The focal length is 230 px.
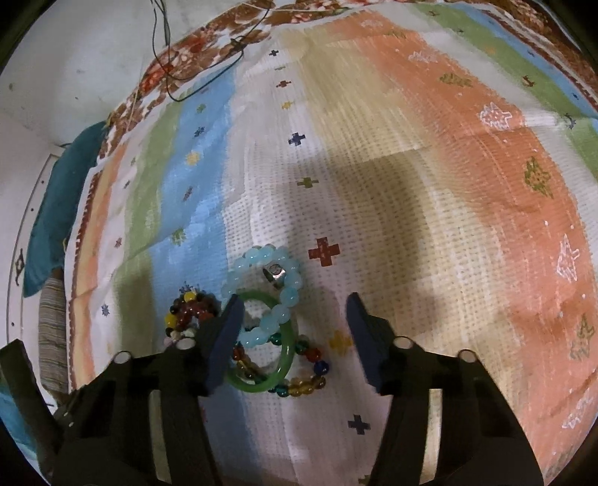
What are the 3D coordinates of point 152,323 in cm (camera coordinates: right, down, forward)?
(-15.6, 8.5, 20.0)

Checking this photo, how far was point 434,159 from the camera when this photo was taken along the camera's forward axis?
0.447 ft

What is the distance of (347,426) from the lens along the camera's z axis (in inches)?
4.20

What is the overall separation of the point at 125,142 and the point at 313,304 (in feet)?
2.082

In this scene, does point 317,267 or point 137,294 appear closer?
point 317,267

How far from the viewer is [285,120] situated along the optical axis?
0.682 feet

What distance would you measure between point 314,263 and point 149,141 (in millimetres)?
422

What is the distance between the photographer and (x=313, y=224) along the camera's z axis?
157 mm

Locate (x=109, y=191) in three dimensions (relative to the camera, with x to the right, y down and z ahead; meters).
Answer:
(-0.424, -0.119, 0.377)

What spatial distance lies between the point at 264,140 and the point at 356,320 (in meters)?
0.187

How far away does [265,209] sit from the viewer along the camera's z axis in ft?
0.583

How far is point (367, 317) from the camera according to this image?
90 millimetres

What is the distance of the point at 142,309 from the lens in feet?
0.695

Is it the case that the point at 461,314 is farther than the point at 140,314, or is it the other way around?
the point at 140,314

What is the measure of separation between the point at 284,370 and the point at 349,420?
53 millimetres

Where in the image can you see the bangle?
(284, 368)

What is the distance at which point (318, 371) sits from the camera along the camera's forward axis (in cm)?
12.4

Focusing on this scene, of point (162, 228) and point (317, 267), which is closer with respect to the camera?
point (317, 267)
